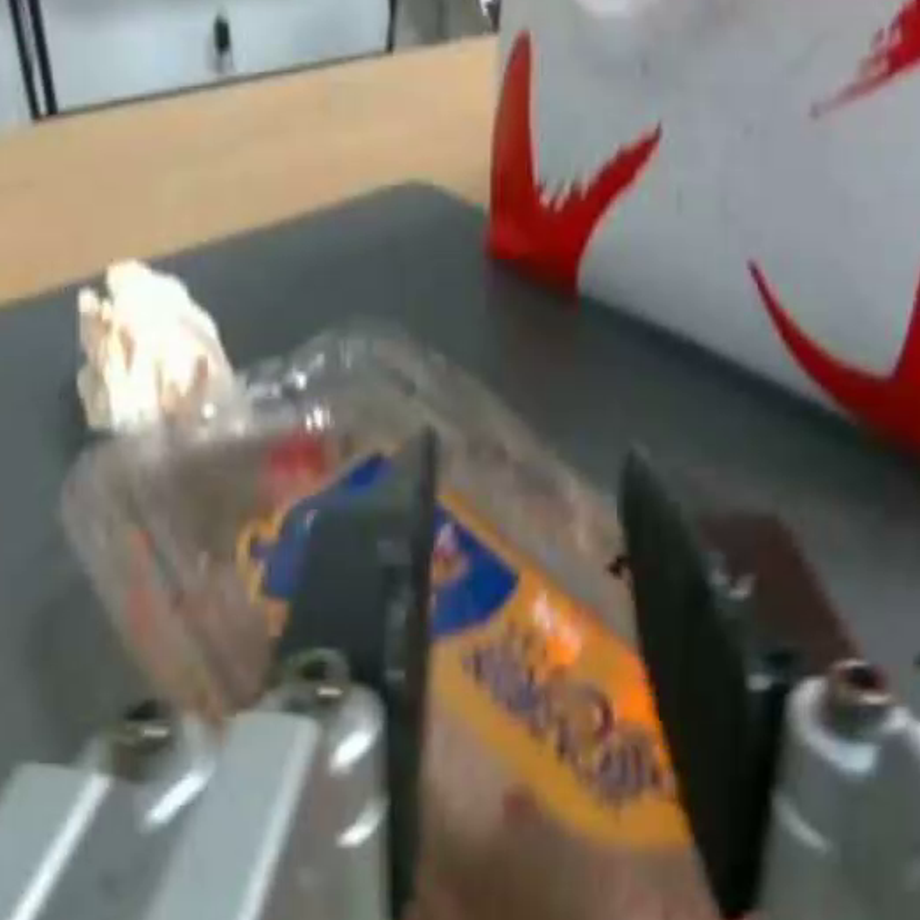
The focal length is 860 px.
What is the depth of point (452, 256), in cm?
42.1
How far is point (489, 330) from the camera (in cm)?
36.0
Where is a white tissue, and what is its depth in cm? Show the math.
Position in the image: (154, 353)
Endpoints: (82, 356), (214, 324)
Span in the image = √((214 - 82)² + (356 - 324)²) = 136 px
True span ≈ 4.2 cm
Depth = focal length · true span / span in the image = 860 · 4.2 / 136 = 26.6 cm
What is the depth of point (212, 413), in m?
0.254
